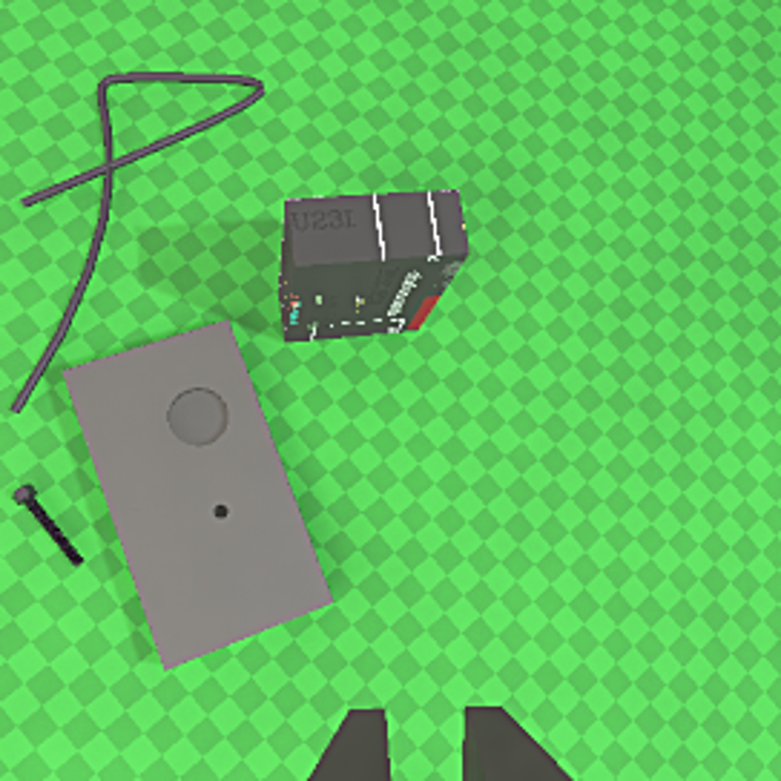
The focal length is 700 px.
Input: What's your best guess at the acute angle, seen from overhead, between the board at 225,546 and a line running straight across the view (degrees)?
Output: 68
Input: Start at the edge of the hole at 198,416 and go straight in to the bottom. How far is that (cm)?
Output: 0.4
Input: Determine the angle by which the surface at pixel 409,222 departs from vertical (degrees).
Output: 90
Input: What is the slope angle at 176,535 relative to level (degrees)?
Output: 0
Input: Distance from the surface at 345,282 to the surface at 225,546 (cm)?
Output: 11.4
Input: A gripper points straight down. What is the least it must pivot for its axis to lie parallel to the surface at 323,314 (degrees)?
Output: 0
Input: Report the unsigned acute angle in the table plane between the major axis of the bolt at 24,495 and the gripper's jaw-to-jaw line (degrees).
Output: 51
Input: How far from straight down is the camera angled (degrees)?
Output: 18
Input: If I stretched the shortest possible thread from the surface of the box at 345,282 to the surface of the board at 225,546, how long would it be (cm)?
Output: 2.1
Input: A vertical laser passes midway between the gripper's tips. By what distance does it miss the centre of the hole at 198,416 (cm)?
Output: 10.3
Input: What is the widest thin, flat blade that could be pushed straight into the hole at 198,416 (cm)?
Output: 2.5
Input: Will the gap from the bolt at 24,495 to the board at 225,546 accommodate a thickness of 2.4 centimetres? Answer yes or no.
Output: no
